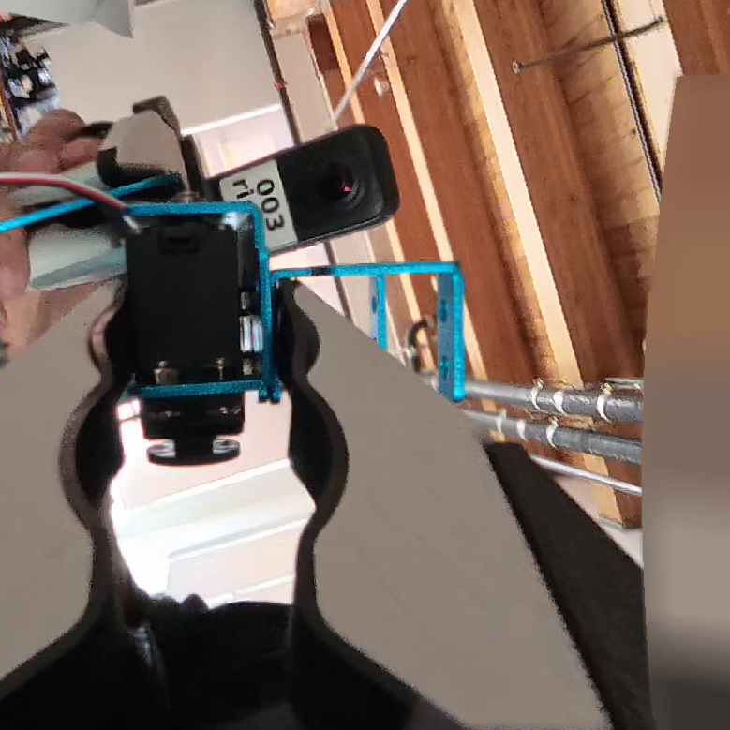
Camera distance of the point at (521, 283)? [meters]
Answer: approximately 5.005 m
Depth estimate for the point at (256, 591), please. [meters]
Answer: approximately 4.587 m
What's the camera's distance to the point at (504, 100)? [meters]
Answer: approximately 3.846 m
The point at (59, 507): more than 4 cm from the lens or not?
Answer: yes
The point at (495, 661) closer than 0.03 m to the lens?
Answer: no
